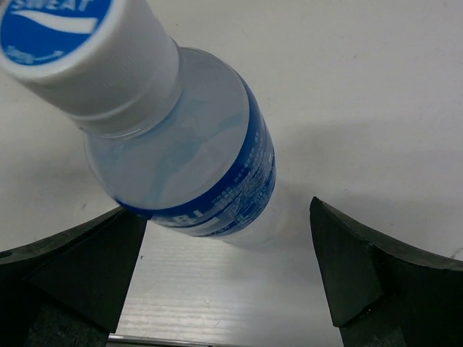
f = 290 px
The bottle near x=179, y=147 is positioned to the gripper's left.
